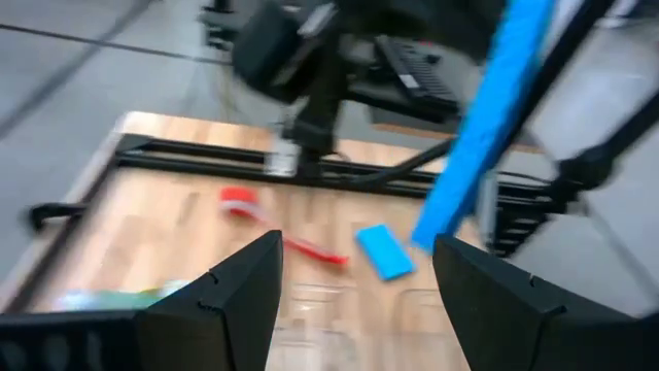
**Question:** The surface at 197,217 and the sponge at 484,124: which is further from the camera? Reply in plain English.
**Answer:** Probably the surface at 197,217.

**Question:** The surface at 474,47 and the surface at 9,208: which is further from the camera? Reply in plain English.
**Answer:** Probably the surface at 9,208.

**Question:** The surface at 394,167 and the surface at 596,75: which is further from the camera? Reply in plain English.
**Answer:** Probably the surface at 596,75.

**Question:** The surface at 512,106 and the surface at 206,106: which is further from the camera? Reply in plain English.
**Answer:** Probably the surface at 206,106.

